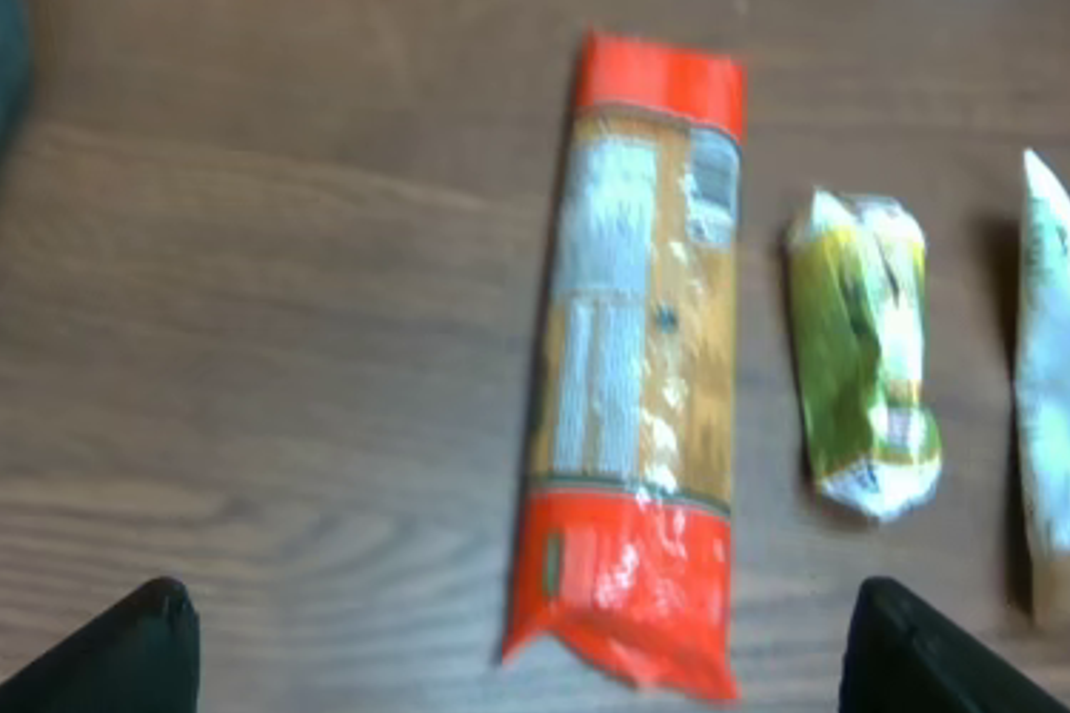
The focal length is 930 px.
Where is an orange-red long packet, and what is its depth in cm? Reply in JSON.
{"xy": [626, 514], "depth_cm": 34.9}
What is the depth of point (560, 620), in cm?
34.1
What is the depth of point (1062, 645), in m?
0.384
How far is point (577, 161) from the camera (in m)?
0.434
